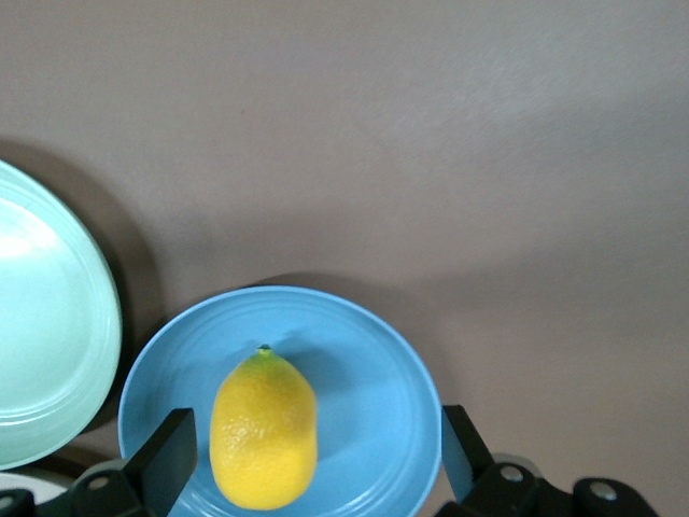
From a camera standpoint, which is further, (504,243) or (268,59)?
(504,243)

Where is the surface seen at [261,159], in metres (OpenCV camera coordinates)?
(-0.050, -0.059, 0.244)

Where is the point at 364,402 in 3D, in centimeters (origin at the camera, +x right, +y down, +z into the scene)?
(1.1, 9.1, 26.7)

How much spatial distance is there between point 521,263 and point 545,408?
0.103m

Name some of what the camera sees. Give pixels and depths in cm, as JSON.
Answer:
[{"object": "lemon", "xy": [265, 431], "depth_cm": 21.2}, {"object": "blue plate", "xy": [376, 400], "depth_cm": 26.6}]

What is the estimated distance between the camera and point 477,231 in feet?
0.831

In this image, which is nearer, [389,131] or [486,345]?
[389,131]

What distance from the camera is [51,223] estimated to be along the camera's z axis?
0.782 ft

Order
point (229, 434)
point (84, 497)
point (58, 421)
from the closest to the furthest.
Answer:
point (84, 497) < point (229, 434) < point (58, 421)

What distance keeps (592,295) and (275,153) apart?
0.216 m

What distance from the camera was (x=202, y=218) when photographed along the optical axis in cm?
25.1

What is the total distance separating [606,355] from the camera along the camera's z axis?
10.64 inches

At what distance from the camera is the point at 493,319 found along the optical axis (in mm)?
265

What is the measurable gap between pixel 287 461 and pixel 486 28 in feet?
0.847

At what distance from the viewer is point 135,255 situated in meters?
0.255

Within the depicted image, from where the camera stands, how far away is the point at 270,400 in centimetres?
21.7

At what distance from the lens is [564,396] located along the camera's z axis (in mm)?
276

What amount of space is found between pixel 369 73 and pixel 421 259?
0.367 ft
